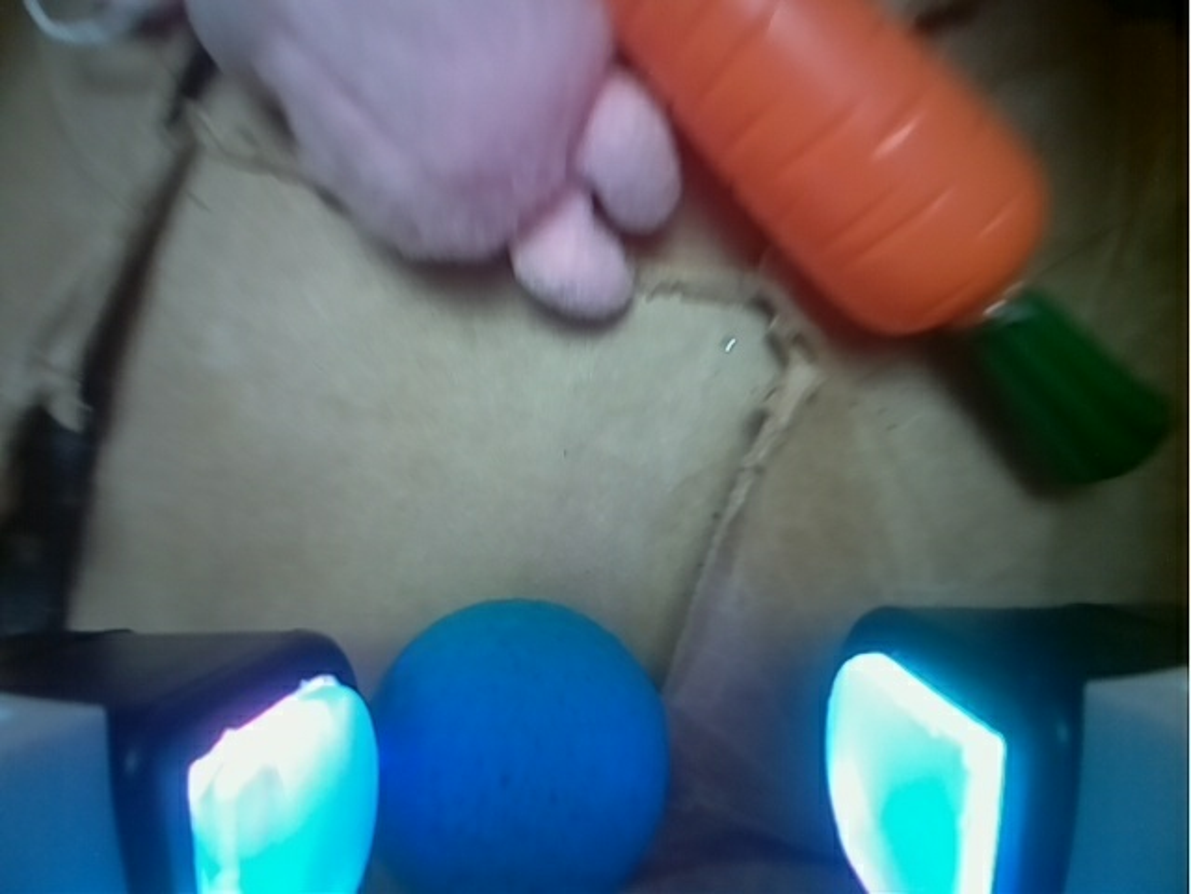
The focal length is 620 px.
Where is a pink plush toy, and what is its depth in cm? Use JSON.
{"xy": [427, 110], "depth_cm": 7.0}
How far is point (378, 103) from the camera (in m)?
0.070
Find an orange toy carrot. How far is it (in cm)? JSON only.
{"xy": [838, 148], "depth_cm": 6.9}
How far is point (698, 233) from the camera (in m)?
0.097
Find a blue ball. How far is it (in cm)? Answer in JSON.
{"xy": [523, 744], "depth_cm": 7.0}
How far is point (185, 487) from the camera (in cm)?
10.0
